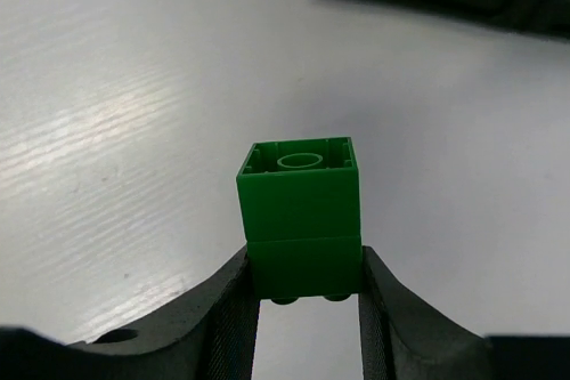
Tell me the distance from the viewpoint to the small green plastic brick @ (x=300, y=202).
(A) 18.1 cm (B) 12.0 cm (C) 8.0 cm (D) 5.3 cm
(B) 12.0 cm
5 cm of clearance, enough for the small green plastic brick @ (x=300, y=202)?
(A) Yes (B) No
(A) Yes
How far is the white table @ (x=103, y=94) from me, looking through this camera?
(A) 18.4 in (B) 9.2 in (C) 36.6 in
(B) 9.2 in
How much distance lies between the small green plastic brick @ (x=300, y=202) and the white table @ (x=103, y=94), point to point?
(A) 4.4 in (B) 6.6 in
(B) 6.6 in
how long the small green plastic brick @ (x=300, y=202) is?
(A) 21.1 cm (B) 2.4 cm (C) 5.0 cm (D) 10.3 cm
(C) 5.0 cm
